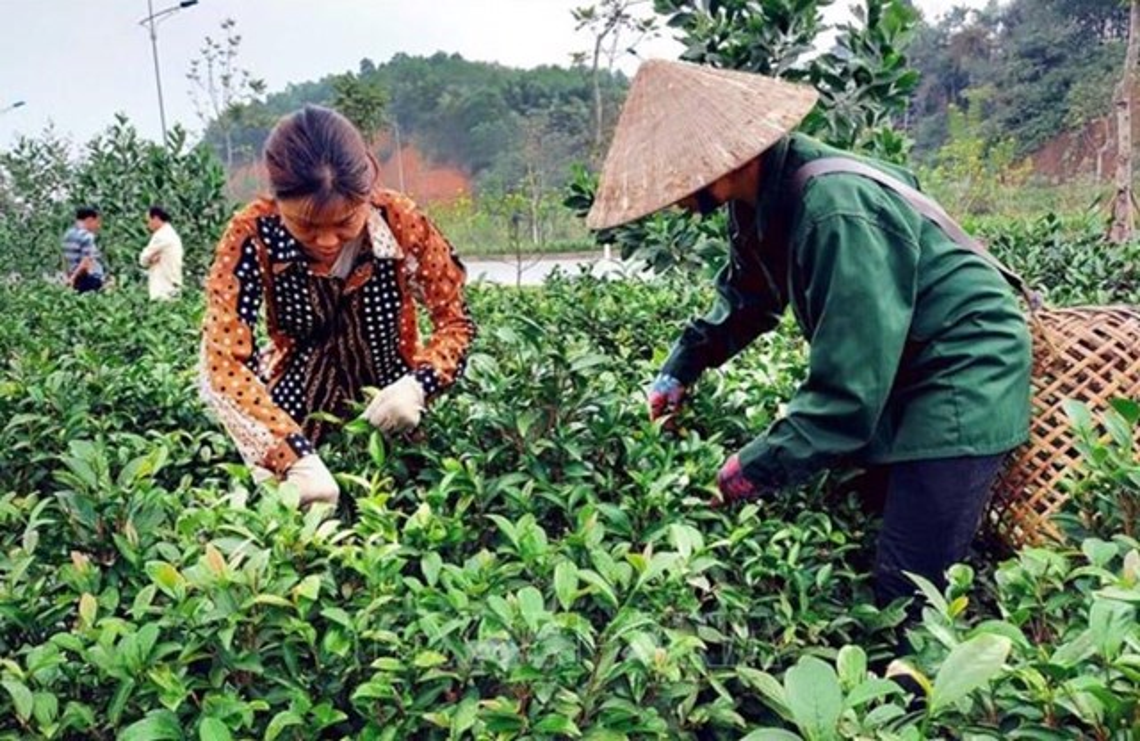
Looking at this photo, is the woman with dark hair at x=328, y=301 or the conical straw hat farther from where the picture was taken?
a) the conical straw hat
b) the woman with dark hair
b
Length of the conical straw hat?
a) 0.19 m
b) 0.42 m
b
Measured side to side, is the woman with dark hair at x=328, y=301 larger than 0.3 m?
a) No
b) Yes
b
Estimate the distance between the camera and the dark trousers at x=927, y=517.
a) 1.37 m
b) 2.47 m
b
